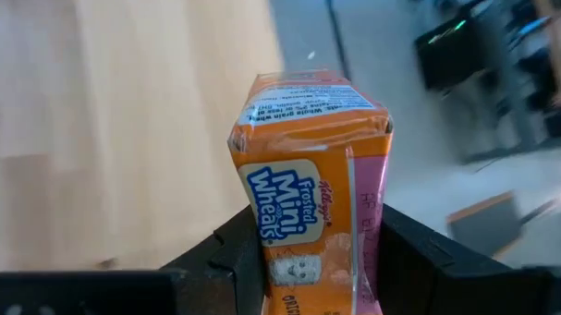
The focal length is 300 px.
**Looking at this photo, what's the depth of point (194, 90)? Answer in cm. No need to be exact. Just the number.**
29

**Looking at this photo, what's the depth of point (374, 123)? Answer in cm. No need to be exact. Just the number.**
7

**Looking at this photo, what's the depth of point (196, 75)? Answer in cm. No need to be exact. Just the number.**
29

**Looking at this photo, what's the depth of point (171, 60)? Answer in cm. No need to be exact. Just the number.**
28

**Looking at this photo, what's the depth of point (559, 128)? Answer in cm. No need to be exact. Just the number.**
217

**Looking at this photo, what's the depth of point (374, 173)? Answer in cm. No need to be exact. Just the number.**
7

